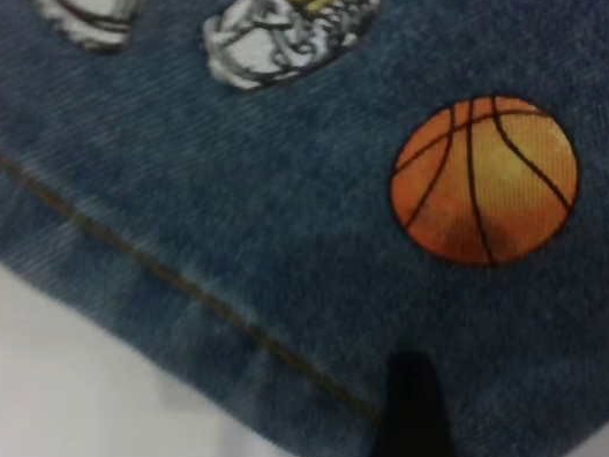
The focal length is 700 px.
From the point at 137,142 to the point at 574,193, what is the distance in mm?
86

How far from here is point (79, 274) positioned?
146mm

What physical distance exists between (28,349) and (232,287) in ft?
0.161

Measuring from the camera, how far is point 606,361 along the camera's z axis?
0.452 ft

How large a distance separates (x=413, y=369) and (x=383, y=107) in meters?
0.051

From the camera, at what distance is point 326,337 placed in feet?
0.473

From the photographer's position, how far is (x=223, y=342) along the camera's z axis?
14.6cm

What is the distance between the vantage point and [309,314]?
144 millimetres

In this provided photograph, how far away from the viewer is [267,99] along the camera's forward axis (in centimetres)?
14.0

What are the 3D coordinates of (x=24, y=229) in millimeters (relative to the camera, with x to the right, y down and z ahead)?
(-57, 0, 146)

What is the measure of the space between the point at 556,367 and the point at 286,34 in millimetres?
84

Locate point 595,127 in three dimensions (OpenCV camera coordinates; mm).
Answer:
(54, -19, 132)

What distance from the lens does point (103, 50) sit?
0.467 feet

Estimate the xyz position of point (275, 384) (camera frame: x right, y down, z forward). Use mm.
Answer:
(-6, 33, 147)

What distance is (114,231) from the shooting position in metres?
0.146

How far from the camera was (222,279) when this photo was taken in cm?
14.5

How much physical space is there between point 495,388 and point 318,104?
2.61 inches
